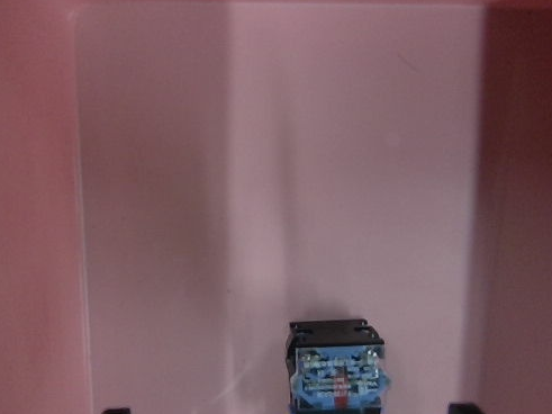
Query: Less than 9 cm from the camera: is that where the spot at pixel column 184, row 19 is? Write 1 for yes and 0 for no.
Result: 0
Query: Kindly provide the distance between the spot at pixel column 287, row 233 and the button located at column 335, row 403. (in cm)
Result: The actual distance between the spot at pixel column 287, row 233 and the button located at column 335, row 403 is close to 6.6 cm.
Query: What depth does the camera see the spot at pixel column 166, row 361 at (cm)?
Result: The spot at pixel column 166, row 361 sits 21.0 cm from the camera.
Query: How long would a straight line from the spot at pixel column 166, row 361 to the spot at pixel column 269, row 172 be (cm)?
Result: The direct distance between the spot at pixel column 166, row 361 and the spot at pixel column 269, row 172 works out to 8.8 cm.
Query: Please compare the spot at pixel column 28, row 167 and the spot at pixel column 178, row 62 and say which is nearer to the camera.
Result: Measured from the camera, the closer of the spot at pixel column 28, row 167 and the spot at pixel column 178, row 62 is the spot at pixel column 28, row 167.
